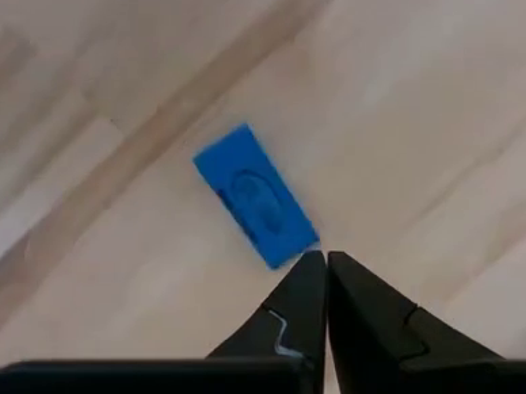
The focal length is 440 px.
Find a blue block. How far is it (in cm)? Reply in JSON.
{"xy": [256, 214], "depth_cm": 14.2}
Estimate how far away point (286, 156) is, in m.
0.14
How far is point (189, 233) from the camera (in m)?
0.14
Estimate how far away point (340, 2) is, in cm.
12.8
